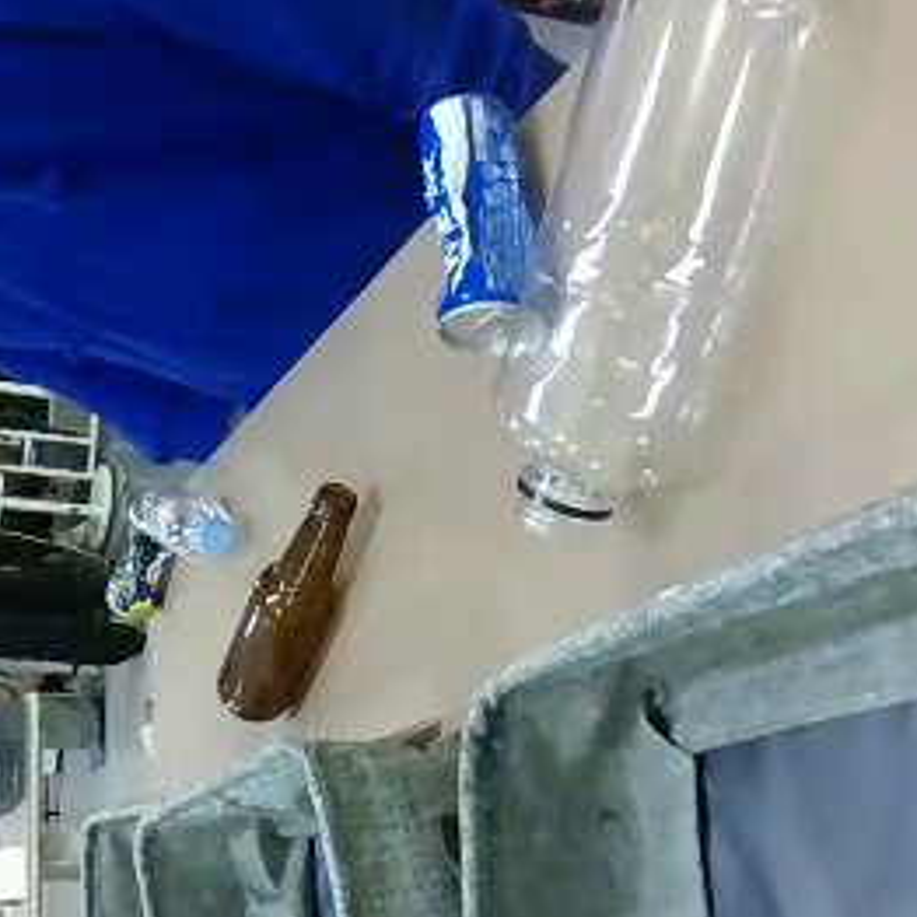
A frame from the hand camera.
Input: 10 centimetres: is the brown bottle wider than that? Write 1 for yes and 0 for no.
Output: 0
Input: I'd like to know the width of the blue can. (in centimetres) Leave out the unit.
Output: 4.5
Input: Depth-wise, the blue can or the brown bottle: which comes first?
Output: blue can
